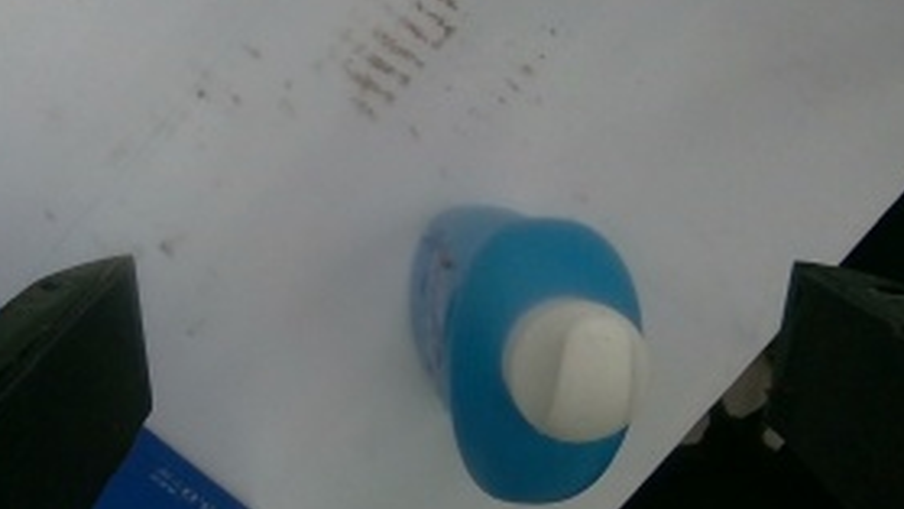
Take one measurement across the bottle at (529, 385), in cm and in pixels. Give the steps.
Actual size ~ 7.8 cm
Edge pixels: (529, 218), (529, 500)
Size in pixels = 500 - 218 = 282 px
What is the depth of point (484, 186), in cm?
34.4
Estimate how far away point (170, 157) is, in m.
0.339
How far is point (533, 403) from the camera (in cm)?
15.8
